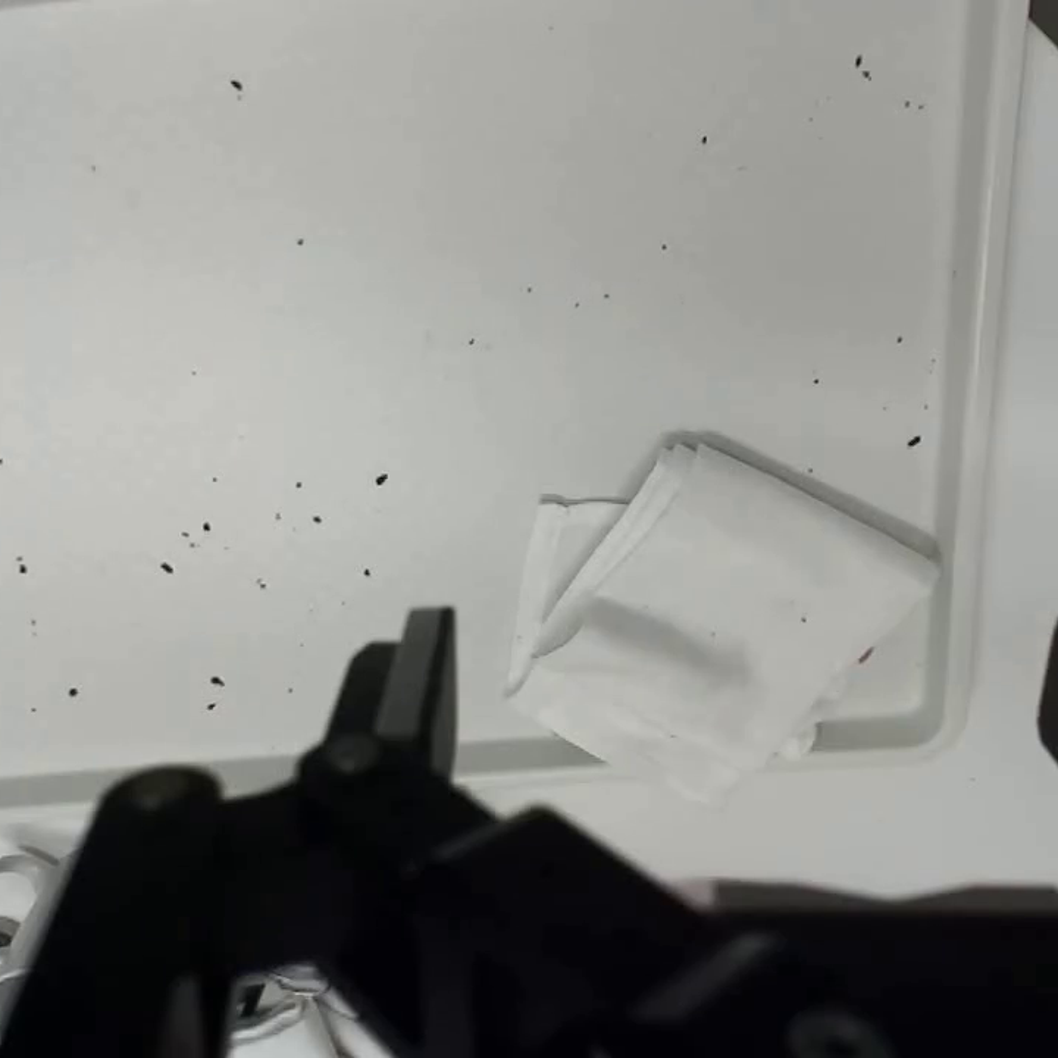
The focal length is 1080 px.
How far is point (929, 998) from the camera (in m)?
0.09
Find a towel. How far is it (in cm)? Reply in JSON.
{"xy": [733, 573], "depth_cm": 56.5}
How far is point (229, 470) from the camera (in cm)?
55.6
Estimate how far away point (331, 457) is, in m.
0.55
